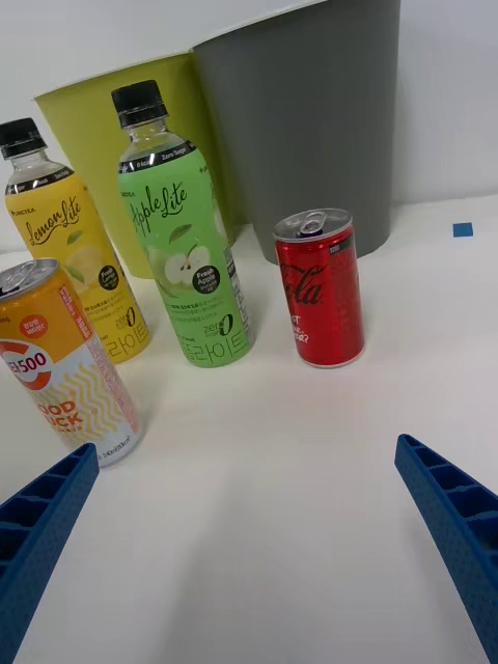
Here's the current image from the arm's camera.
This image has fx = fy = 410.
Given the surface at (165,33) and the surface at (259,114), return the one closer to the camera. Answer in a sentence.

Comparing the surface at (165,33) and the surface at (259,114), the smaller distance from the camera belongs to the surface at (259,114).

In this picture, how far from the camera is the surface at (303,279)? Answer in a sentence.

Along the camera's viewing axis, the surface at (303,279) is 26.3cm out.

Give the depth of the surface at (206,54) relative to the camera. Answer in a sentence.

The range from the camera to the surface at (206,54) is 36.1cm.

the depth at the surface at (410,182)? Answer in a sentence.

The photo places the surface at (410,182) at a depth of 52.8cm.

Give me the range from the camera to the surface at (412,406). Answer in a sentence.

In camera coordinates, the surface at (412,406) has a depth of 25.5cm.

